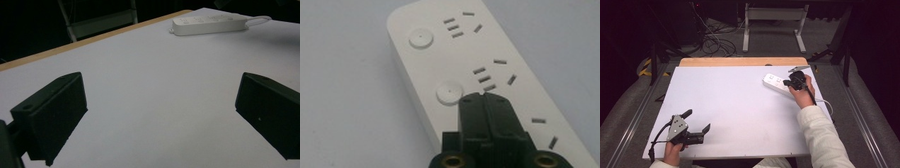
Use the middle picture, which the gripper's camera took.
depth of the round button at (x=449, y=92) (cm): 15
